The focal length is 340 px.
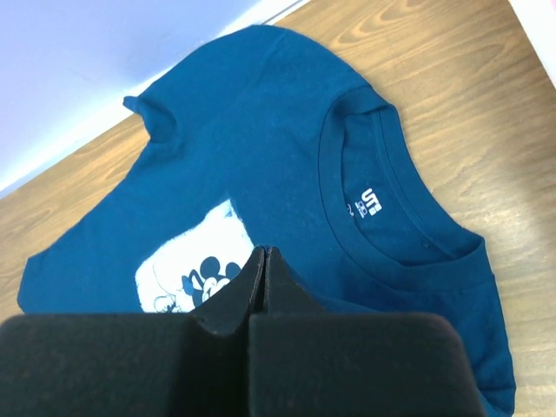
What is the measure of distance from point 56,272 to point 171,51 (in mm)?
376

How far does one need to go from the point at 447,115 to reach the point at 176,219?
30.5 centimetres

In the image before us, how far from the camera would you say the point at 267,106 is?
1.174 feet

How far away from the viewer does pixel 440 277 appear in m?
0.264

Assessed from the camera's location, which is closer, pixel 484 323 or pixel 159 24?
pixel 484 323

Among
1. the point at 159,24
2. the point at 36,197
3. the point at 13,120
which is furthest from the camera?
the point at 36,197

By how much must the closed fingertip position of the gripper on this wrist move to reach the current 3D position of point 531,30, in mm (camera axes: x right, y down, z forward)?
(127, -106, 14)

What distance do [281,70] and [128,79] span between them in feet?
0.732

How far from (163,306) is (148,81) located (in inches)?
11.55

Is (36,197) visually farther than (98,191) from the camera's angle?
Yes

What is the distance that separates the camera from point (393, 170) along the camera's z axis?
290 mm

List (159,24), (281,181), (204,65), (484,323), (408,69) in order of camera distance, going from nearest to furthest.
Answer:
(484,323) → (408,69) → (281,181) → (159,24) → (204,65)

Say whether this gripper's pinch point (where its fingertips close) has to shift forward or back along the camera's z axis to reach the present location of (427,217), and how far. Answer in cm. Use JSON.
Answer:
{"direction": "forward", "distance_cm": 12.6}

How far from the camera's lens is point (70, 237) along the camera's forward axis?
0.508 metres

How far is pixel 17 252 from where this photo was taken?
0.587 meters

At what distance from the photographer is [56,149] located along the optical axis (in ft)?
1.806

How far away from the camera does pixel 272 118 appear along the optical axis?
353 mm

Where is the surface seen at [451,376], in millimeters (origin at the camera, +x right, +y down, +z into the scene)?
(15, 15, 30)

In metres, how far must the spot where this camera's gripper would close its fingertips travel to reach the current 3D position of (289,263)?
0.184

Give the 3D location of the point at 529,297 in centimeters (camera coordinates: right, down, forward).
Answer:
(17.7, 6.2, 23.9)

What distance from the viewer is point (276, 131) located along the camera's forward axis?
0.349 meters

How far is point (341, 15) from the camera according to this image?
0.329 m

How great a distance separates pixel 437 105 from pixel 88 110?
0.459 metres

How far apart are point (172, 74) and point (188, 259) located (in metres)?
0.231

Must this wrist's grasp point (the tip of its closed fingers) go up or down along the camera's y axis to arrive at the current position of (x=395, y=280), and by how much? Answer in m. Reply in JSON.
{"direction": "down", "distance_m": 0.038}

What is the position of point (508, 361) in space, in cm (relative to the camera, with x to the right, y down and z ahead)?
(16.3, 10.8, 24.0)

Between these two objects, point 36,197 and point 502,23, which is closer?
point 502,23
